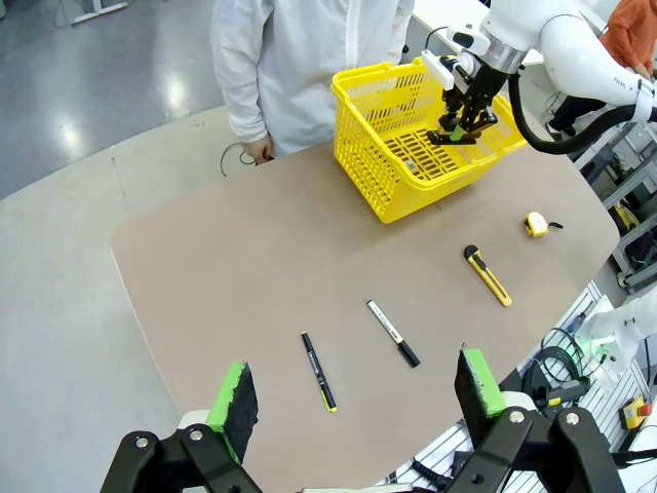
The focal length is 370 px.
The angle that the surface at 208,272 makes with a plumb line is 90 deg.
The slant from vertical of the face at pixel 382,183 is 7 deg.
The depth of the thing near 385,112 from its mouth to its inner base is 18.4 cm.
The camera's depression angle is 62 deg.
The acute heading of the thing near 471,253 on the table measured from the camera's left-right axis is 57 deg.
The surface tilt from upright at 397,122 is 7 deg.
